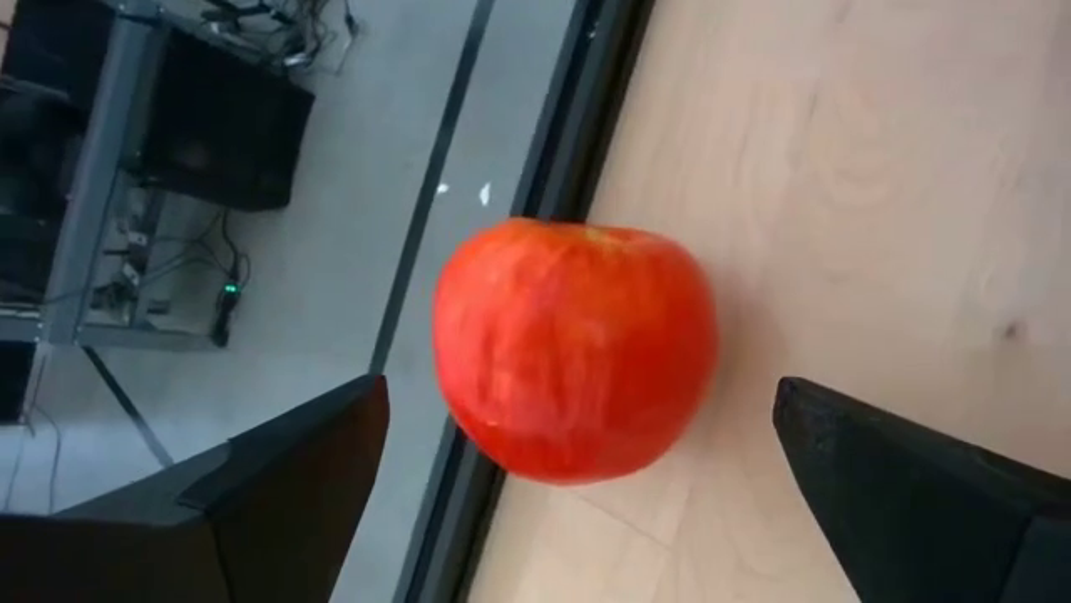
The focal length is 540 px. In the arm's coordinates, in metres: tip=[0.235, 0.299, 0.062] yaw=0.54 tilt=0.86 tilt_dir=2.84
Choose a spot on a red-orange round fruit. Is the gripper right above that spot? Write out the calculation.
Red-orange round fruit: pixel (573, 350)
Where the gripper would land: (615, 404)
Offset right in the image ≈ -0.005 m
Offset up in the image ≈ 0.011 m
Image right, in the arm's axes = (cos(yaw), sin(yaw)) = (cos(0.54), sin(0.54)) = (0.858, 0.514)
Image up, in the arm's axes = (-sin(yaw), cos(yaw)) = (-0.514, 0.858)
Move = offset right × image right + offset up × image up = -0.005 × (0.858, 0.514) + 0.011 × (-0.514, 0.858) = (-0.010, 0.007) m
Goal = tip + move = (0.235, 0.299) + (-0.010, 0.007) = (0.225, 0.306) m
Distance to move = √((-0.010)² + 0.007²) = 0.012 m
Lined up (within 0.02 m)? 0.012 < 0.02, so yes
